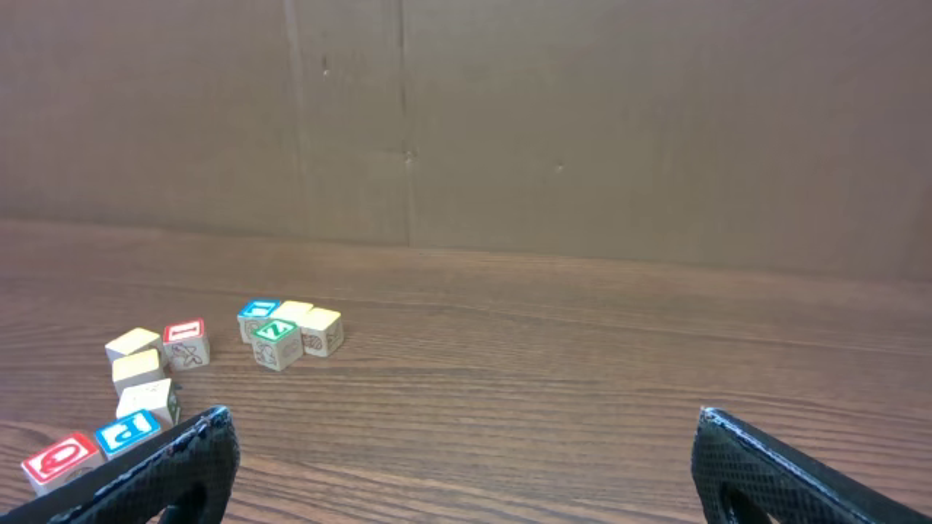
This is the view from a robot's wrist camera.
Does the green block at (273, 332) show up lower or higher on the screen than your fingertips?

Higher

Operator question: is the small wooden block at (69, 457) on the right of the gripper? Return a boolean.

False

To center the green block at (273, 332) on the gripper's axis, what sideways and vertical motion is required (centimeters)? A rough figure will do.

16 cm to the left, 15 cm down

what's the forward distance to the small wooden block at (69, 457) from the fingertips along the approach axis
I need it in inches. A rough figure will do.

5 in

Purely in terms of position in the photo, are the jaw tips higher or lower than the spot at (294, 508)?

Higher

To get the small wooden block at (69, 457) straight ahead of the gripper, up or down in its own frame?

Down

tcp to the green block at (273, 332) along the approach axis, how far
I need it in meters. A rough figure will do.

0.27 m

